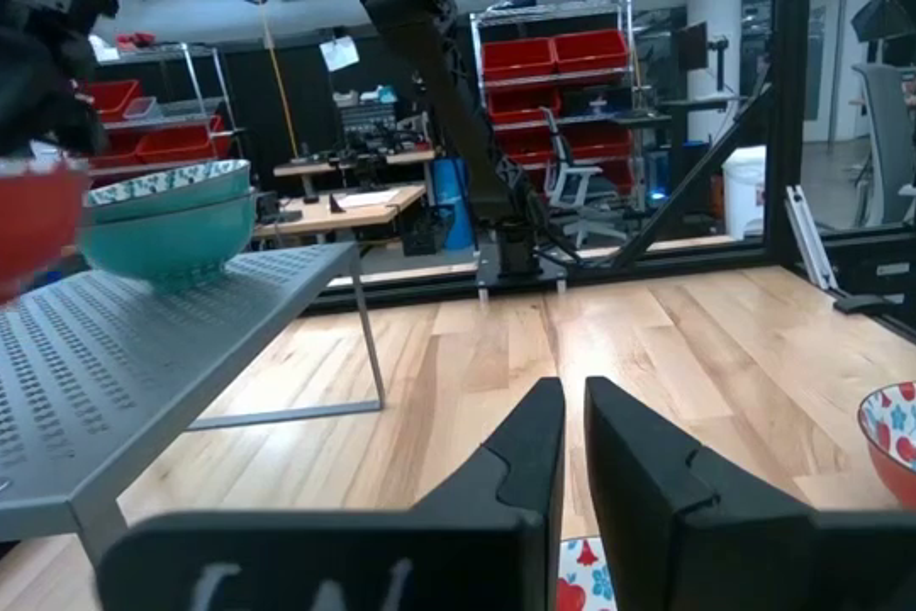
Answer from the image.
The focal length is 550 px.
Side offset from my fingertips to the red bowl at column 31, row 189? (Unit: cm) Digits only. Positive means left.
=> +19.5
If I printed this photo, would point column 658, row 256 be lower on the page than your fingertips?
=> no
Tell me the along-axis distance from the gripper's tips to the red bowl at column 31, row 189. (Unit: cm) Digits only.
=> 10.9
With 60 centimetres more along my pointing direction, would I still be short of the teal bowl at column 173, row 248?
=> no
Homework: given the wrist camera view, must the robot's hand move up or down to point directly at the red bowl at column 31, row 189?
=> up
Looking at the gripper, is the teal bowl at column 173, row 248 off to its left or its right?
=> left
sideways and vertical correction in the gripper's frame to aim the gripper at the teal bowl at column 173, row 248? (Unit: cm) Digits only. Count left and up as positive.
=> (+23.2, -2.4)
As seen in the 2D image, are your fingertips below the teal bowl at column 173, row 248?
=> yes
